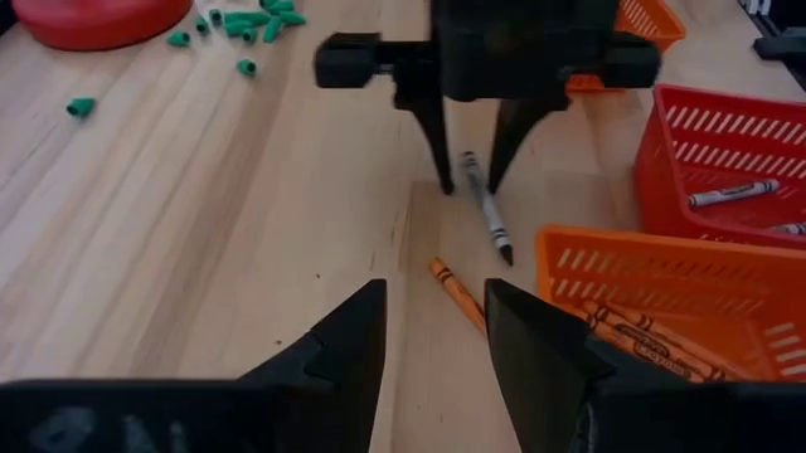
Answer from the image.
What left-right and up-down translation of the end effector aligns it with the orange crayon at (597, 310), leaving depth alone?
A) left by 9.6 cm, up by 6.3 cm
B) left by 9.6 cm, down by 6.3 cm
C) right by 9.6 cm, down by 6.3 cm
D) right by 9.6 cm, up by 6.3 cm
=> C
Lateral shift needed to align the end effector with the orange tray at (718, 288)?
A) left by 15.8 cm
B) right by 15.8 cm
=> B
Tell me whether the jaws would still fall short of the orange crayon at (597, 310) once pushed 6.7 cm along their axis.
A) No
B) Yes
=> B
What distance separates the grey crayon at (471, 165) from the camera?
A) 62.1 cm
B) 29.0 cm
=> B
What's the remaining forward stroke to the orange tray at (718, 288)?
A) 15.4 cm
B) 24.3 cm
C) 9.8 cm
D) 6.2 cm
=> C
